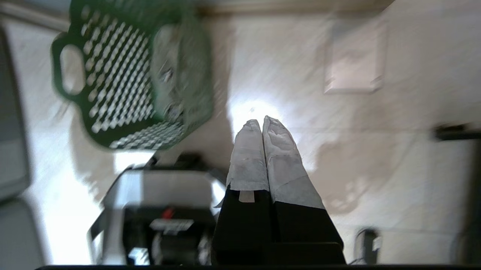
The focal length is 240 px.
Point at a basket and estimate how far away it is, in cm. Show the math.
Location: (112, 94)
Edge pixels: (52, 75), (211, 75)
Size in the image = 211 - 52 = 159 px
Real size ≈ 43.0 cm
Distance from the camera = focal length × real size / size in the image = 240 × 43.0 / 159 = 64.9 cm
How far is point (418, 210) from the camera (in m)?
0.767
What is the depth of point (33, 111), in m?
1.010
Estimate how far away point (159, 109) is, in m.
0.855
